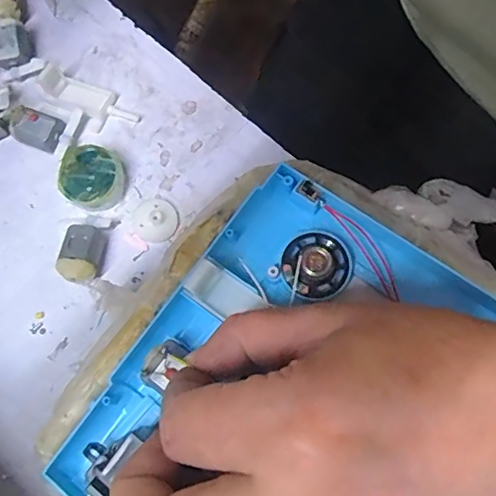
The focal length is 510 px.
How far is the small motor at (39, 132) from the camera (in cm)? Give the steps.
Edge pixels: (6, 117), (60, 138)
Real size ≈ 3.2 cm
Size in the image = √((60 - 6)² + (138 - 117)²) = 58 px
Distance = focal length × real size / size in the image = 510 × 3.2 / 58 = 28.1 cm
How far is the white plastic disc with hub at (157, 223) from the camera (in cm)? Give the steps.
Edge pixels: (129, 220), (179, 220)
Real size ≈ 2.6 cm
Size in the image = 179 - 129 = 50 px
Distance = focal length × real size / size in the image = 510 × 2.6 / 50 = 26.5 cm
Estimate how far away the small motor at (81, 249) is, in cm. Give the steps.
Edge pixels: (92, 225), (73, 282)
Real size ≈ 3.1 cm
Size in the image = √((92 - 73)² + (282 - 225)²) = 60 px
Distance = focal length × real size / size in the image = 510 × 3.1 / 60 = 26.4 cm
